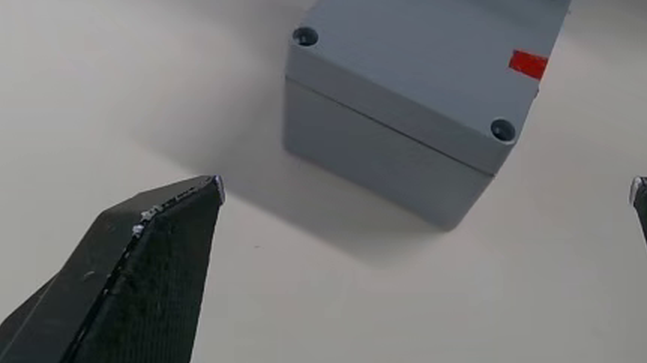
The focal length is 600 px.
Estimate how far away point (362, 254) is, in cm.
20.1
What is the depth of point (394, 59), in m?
0.171
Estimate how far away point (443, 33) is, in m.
0.180
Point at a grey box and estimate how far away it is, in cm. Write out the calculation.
Location: (413, 66)
Edges: (311, 11), (526, 118)
Apparent span = √((526 - 311)² + (118 - 11)²) = 240 px
Physical span ≈ 6.9 cm
Distance from the camera = focal length · physical span / apparent span = 600 · 6.9 / 240 = 17.2 cm
